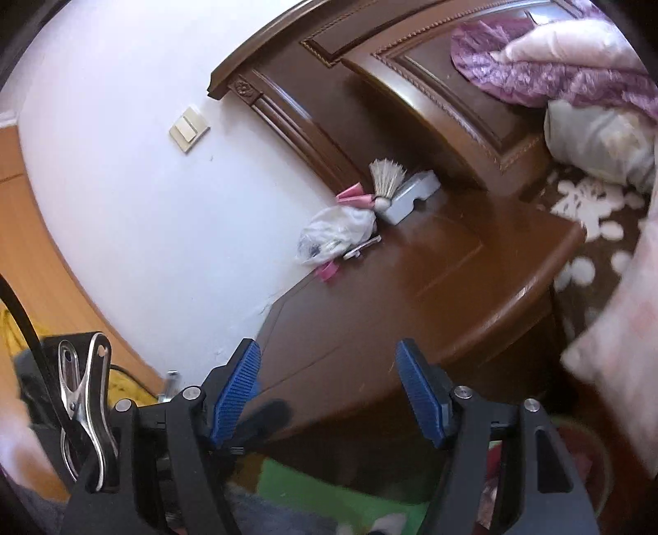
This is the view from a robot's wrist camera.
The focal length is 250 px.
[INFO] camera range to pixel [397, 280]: 27 centimeters
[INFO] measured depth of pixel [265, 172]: 50 centimeters
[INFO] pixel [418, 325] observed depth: 19 centimeters
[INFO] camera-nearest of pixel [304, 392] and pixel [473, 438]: pixel [473, 438]
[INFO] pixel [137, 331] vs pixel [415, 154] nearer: pixel [415, 154]
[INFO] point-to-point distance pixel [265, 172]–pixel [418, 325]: 45 centimeters
